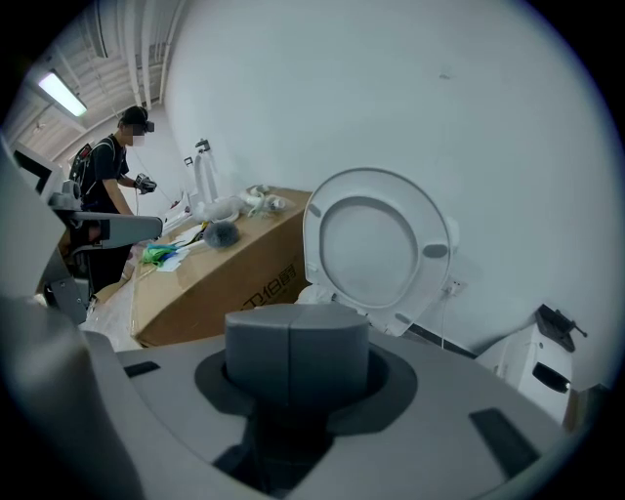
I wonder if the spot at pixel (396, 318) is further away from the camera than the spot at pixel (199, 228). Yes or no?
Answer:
No.
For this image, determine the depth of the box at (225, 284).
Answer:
About 389mm.
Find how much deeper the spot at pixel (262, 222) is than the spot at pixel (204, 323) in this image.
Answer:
About 135mm.
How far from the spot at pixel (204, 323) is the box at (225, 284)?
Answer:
About 150mm.
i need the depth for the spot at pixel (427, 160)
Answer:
About 286mm.
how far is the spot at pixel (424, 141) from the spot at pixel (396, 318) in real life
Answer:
About 459mm.
